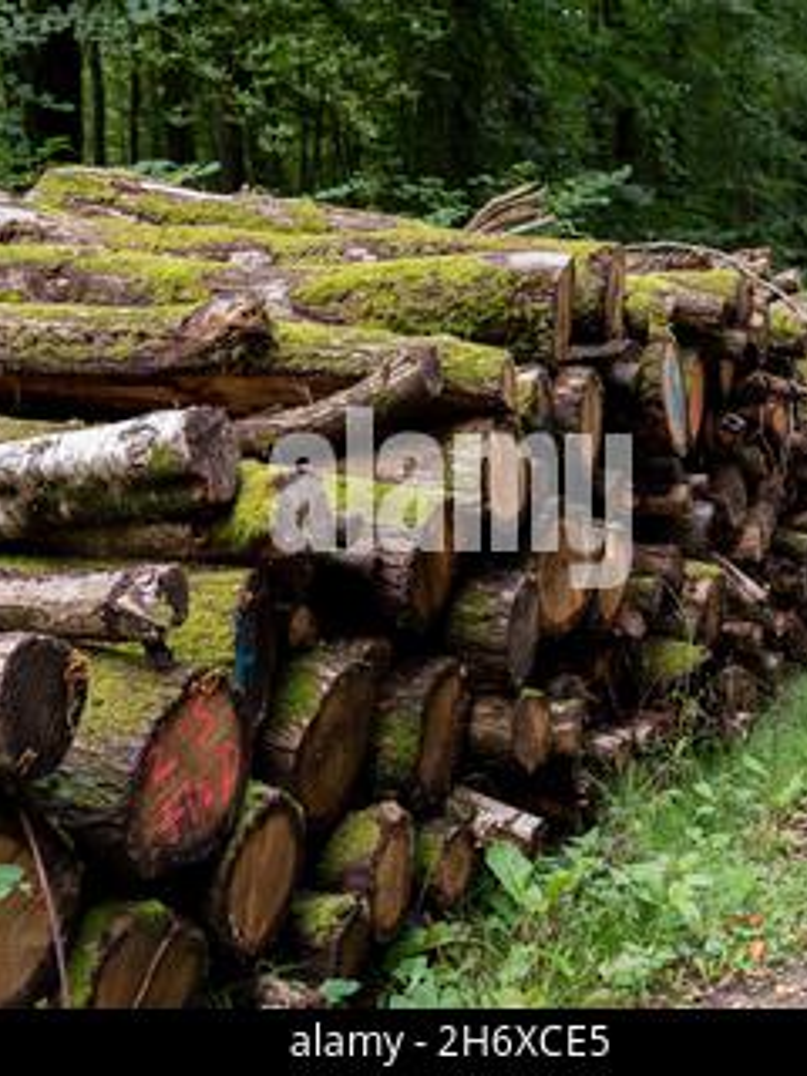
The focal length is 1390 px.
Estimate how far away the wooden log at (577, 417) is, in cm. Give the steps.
Edges: (596, 370), (596, 464)
Physical size ≈ 36.7 cm
Size in pixels = 464 − 370 = 94 px
Distance from the camera = focal length × physical size ÷ size in pixels = 1390 × 36.7 ÷ 94 = 542.7 cm
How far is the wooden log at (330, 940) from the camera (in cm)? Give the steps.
Edges: (330, 892), (330, 978)
Physical size ≈ 23.5 cm
Size in pixels = 978 − 892 = 86 px
Distance from the camera = focal length × physical size ÷ size in pixels = 1390 × 23.5 ÷ 86 = 379.8 cm
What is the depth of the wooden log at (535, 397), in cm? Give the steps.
Edges: (532, 364), (532, 430)
Physical size ≈ 24.0 cm
Size in pixels = 430 − 364 = 66 px
Distance from the camera = focal length × physical size ÷ size in pixels = 1390 × 24.0 ÷ 66 = 505.5 cm
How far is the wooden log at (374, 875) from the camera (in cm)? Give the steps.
Edges: (378, 802), (378, 941)
Physical size ≈ 40.1 cm
Size in pixels = 941 − 802 = 139 px
Distance from the camera = focal length × physical size ÷ size in pixels = 1390 × 40.1 ÷ 139 = 401.0 cm
